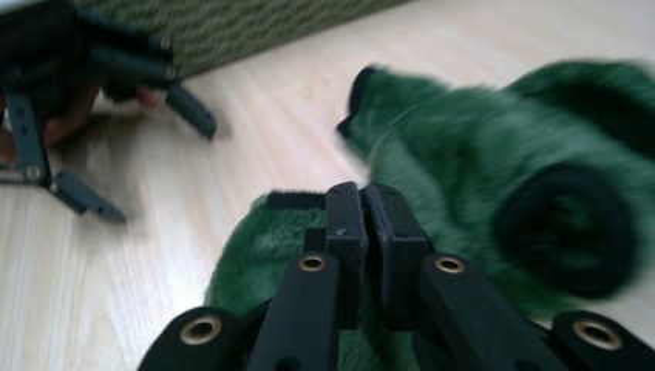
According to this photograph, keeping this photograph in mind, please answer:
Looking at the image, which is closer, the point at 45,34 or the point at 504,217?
the point at 504,217

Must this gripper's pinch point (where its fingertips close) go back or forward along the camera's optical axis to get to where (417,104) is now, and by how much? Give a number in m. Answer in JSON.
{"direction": "forward", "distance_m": 0.067}

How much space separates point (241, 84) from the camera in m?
0.291

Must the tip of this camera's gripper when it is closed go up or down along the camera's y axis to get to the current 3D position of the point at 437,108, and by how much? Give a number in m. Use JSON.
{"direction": "up", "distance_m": 0.045}

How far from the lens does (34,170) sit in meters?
0.177

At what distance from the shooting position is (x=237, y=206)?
0.682ft

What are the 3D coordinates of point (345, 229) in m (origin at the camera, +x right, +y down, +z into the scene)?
(0.004, 0.010, 0.079)

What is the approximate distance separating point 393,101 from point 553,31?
0.207m

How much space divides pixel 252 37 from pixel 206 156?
131 millimetres

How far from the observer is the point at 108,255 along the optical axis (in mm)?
196

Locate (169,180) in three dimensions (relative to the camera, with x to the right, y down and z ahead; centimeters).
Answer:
(-10.8, -0.4, 22.9)

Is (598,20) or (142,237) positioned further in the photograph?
(598,20)

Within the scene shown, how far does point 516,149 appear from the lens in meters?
0.139

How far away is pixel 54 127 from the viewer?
0.749ft

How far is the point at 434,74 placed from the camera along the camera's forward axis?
26.9cm

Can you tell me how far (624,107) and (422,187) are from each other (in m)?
0.110

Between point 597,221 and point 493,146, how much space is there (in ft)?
0.176

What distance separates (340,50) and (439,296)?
0.936 ft

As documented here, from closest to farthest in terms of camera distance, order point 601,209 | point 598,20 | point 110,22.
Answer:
point 601,209
point 110,22
point 598,20

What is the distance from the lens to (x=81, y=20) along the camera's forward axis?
207mm

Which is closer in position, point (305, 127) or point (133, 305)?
point (133, 305)

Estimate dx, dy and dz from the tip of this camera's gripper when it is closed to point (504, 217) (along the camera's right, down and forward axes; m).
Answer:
(0.058, 0.005, 0.013)

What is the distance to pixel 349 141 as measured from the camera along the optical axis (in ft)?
0.726

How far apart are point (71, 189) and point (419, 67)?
0.257m

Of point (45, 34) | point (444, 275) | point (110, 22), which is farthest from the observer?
point (110, 22)

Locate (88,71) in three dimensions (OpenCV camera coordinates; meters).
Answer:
(-0.150, -0.072, 0.210)

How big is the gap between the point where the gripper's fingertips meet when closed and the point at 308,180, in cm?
10.4
